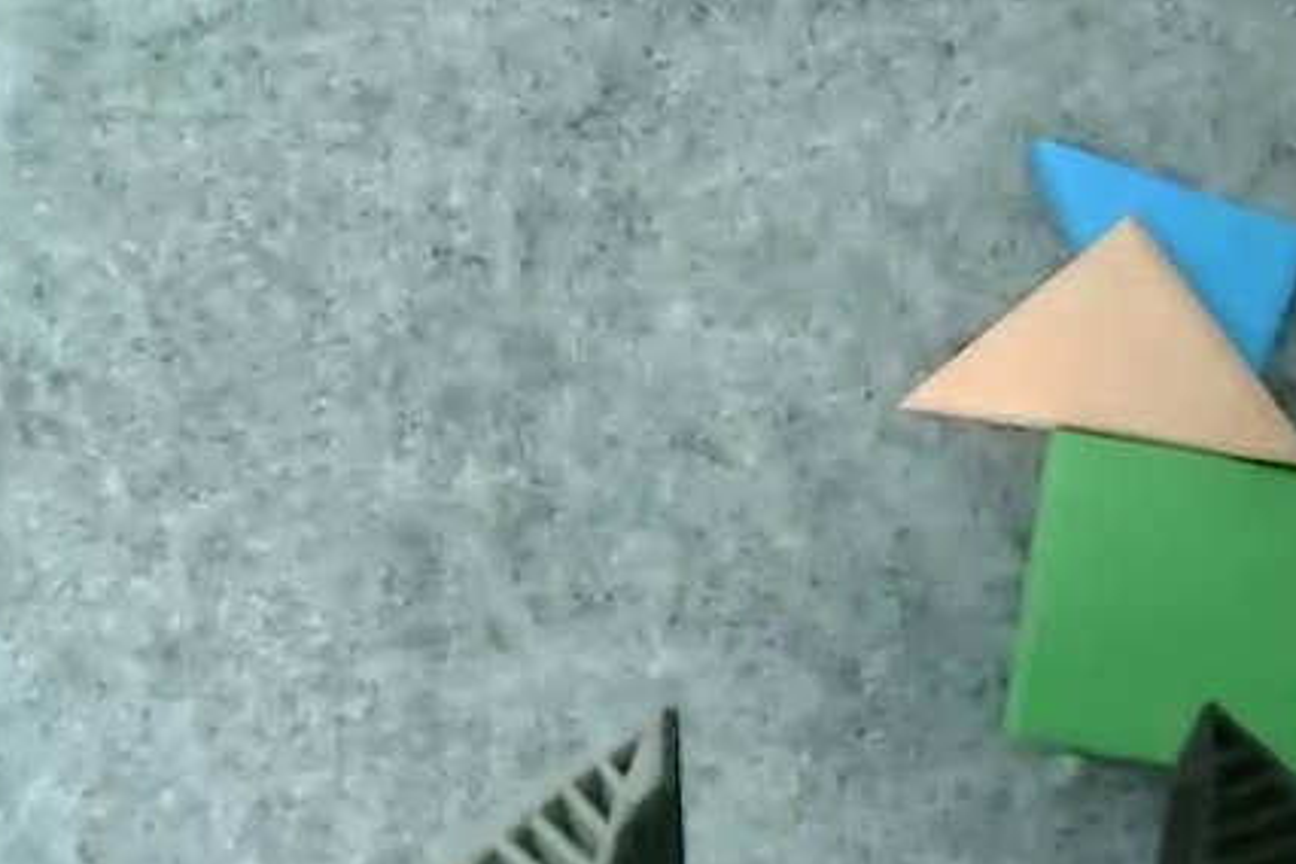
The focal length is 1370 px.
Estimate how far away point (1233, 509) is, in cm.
13.8
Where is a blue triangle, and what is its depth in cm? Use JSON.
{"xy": [1239, 254], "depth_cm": 14.6}
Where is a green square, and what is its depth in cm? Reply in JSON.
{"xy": [1191, 573], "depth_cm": 13.8}
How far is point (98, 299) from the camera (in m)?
0.16
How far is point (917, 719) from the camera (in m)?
0.15
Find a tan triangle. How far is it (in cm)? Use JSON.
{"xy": [1111, 351], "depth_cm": 13.9}
